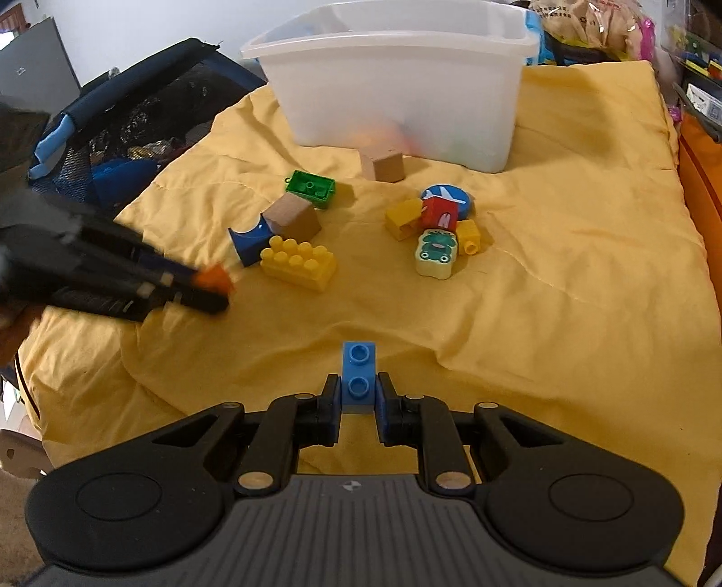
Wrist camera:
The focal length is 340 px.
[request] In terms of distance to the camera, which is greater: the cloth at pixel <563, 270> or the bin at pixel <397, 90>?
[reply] the bin
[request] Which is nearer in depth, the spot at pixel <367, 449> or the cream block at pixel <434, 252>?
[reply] the spot at pixel <367, 449>
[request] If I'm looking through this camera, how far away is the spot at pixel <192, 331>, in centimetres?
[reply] approx. 21.1 cm
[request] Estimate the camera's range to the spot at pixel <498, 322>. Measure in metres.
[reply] approx. 0.182 m
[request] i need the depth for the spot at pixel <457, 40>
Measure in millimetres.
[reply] approx. 164 mm
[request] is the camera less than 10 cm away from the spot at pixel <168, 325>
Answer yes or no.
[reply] no
